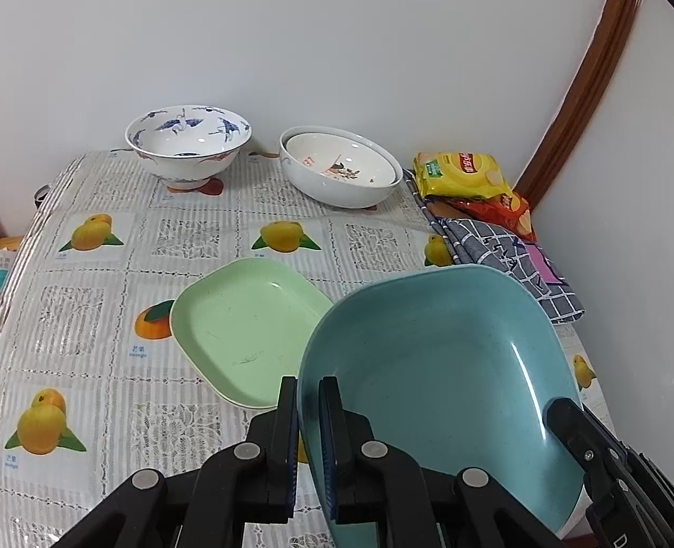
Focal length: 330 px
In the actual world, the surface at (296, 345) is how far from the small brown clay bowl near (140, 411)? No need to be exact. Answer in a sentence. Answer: I'd need a view that shows the small brown clay bowl, and this one doesn't.
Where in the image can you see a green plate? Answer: (248, 328)
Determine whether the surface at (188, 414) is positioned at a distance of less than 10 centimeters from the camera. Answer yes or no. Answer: no
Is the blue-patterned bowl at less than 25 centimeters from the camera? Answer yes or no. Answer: no
